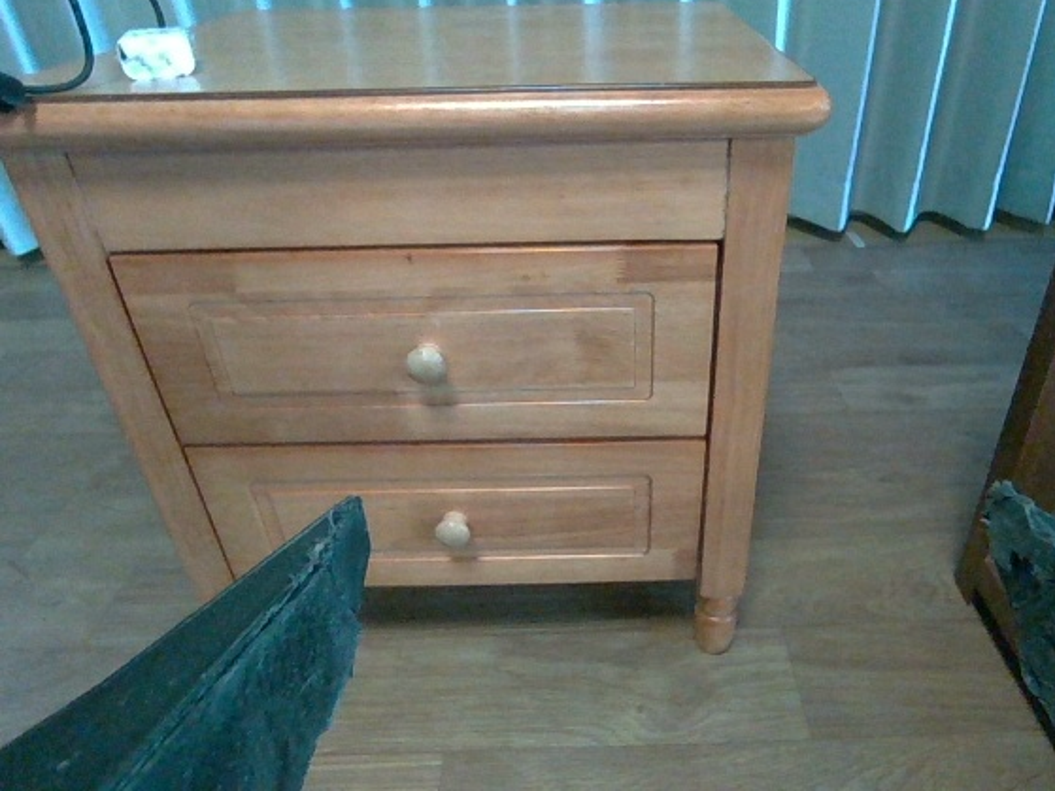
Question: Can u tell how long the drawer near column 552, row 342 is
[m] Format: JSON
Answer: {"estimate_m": 0.372}

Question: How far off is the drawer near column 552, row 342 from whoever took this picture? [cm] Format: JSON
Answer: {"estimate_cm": 49.0}

